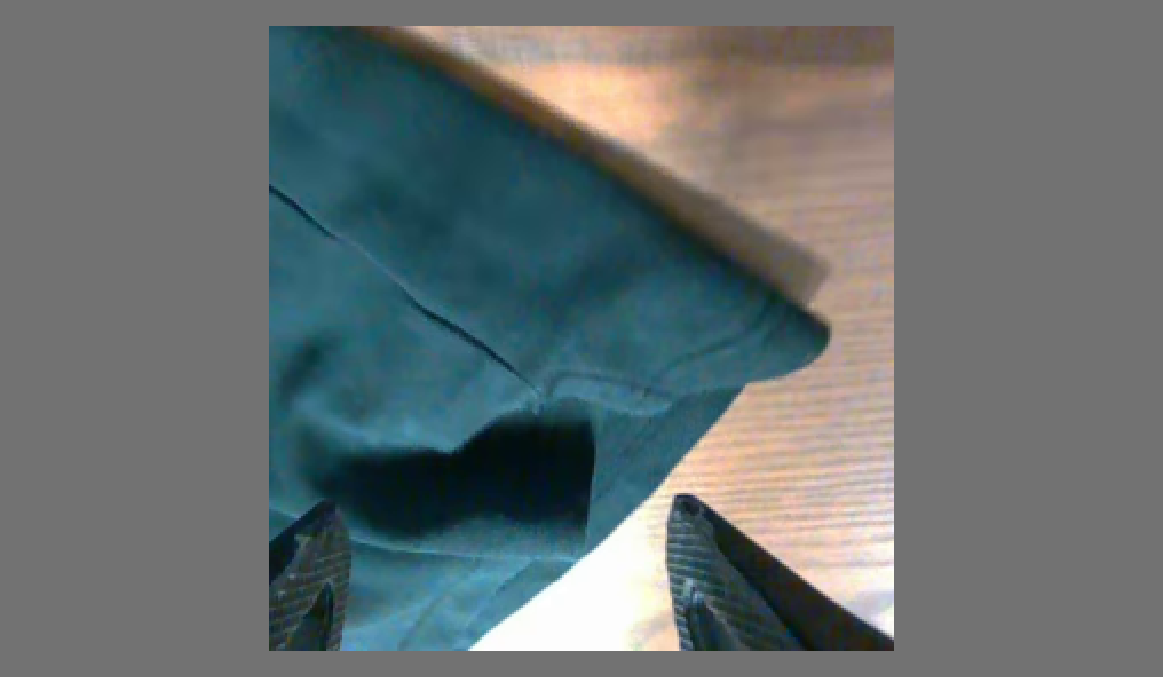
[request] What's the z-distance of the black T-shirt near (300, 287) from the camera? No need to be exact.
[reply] About 15 centimeters.
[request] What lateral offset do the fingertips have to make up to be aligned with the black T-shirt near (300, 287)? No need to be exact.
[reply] 6 centimeters left.
